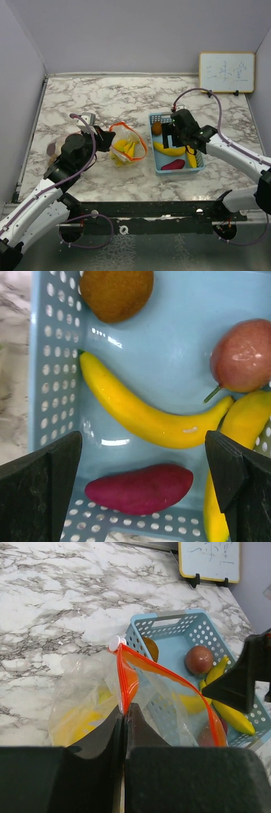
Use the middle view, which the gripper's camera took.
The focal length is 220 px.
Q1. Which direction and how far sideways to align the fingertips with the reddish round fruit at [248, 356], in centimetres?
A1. 8.4 cm to the right.

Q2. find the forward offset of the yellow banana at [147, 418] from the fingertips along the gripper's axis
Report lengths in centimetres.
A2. 4.6 cm.

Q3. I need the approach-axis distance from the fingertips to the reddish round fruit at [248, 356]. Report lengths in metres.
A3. 0.063 m.

